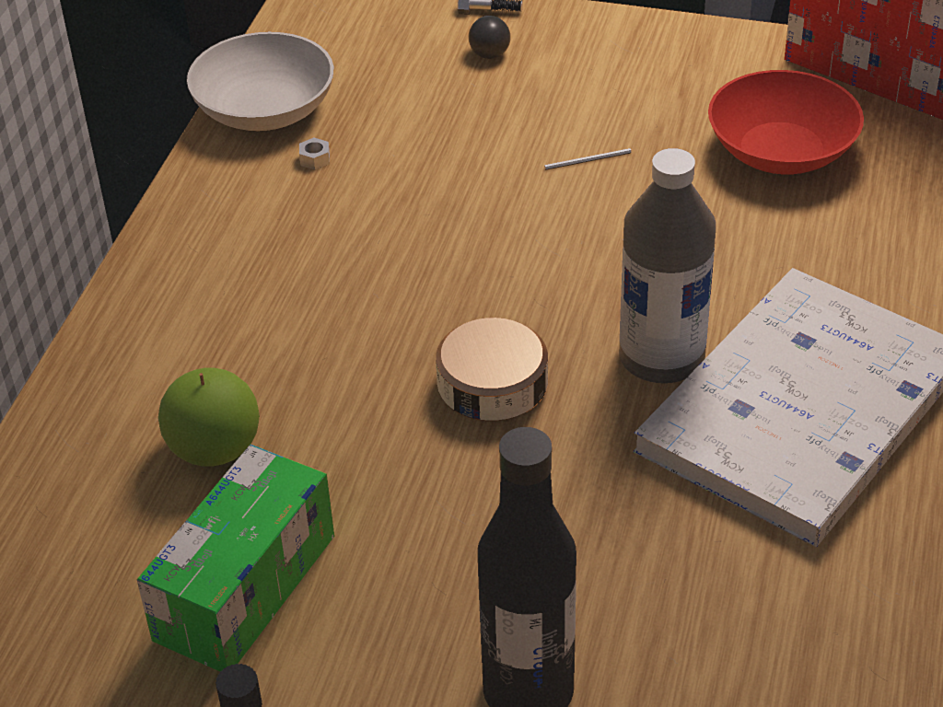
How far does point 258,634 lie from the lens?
4.026 feet

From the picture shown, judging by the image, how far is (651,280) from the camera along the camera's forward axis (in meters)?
1.324

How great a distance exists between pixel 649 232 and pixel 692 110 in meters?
0.372

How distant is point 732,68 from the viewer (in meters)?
1.688

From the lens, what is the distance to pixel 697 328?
136.4 cm

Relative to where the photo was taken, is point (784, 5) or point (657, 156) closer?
point (657, 156)

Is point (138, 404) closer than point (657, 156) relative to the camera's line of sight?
No

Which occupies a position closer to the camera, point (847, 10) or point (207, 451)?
point (207, 451)

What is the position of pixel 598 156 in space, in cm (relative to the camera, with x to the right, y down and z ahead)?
(11.1, -17.2, 159.3)

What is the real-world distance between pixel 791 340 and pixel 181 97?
79.56 inches

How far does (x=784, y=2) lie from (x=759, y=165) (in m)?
1.929

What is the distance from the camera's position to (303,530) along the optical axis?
124.0cm

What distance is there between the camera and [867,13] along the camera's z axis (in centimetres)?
160.5

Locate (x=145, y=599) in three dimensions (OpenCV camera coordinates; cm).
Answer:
(-21.5, 16.2, 119.5)

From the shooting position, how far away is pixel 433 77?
1692 mm

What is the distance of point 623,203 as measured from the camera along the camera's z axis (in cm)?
155.0

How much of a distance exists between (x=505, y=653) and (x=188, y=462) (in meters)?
0.337
